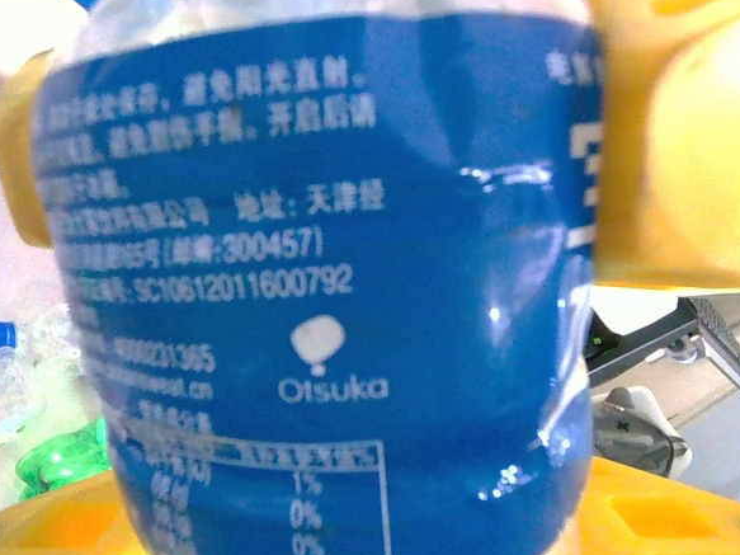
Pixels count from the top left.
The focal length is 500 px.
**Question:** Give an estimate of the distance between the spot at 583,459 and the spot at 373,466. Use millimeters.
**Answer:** About 29 millimeters apart.

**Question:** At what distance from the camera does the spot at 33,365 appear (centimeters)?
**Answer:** Its depth is about 37.5 centimeters.

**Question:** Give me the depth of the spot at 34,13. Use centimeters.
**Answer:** Roughly 52.7 centimeters.

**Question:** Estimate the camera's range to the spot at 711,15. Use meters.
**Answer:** Depth: 0.038 meters.

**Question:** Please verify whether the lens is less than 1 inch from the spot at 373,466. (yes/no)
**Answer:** No

